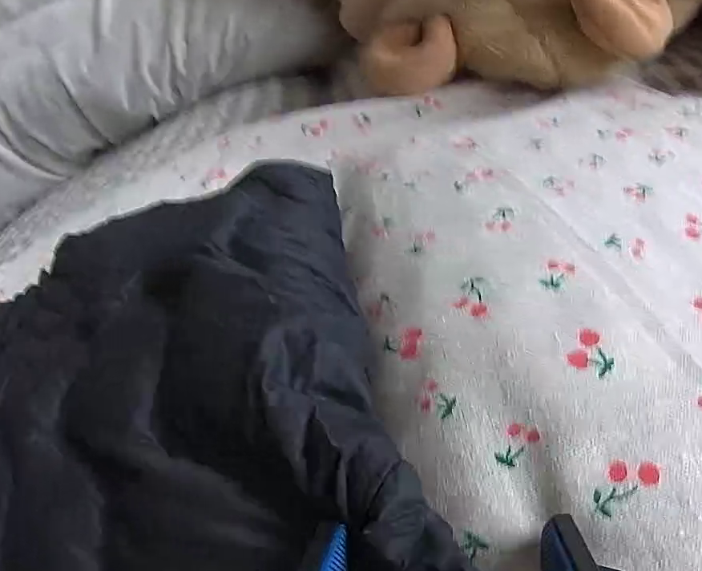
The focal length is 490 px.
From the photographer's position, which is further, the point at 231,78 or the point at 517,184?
the point at 231,78

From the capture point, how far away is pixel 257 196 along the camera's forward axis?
9.06 inches

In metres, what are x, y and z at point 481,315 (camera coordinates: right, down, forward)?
(0.043, 0.009, 0.158)

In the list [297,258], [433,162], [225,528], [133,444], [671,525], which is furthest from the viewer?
[433,162]

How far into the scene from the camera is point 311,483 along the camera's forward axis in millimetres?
114

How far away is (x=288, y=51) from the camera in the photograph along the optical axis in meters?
0.58

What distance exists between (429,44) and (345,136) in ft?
0.28

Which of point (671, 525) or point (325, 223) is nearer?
point (671, 525)

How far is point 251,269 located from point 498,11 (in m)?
0.24

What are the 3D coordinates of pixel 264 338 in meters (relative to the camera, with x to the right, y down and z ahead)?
(-0.026, 0.015, 0.148)

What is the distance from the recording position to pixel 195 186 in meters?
0.34

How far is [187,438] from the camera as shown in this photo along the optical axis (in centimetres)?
14.3

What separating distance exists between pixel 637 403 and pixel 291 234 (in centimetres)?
14.3

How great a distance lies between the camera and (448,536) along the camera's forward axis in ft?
0.33

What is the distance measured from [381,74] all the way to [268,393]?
0.892 ft

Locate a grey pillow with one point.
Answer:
[70,43]

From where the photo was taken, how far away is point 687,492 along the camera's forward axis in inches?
3.57

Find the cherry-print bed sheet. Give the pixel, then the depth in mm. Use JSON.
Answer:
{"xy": [688, 362], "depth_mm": 115}

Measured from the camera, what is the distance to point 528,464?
0.12 metres
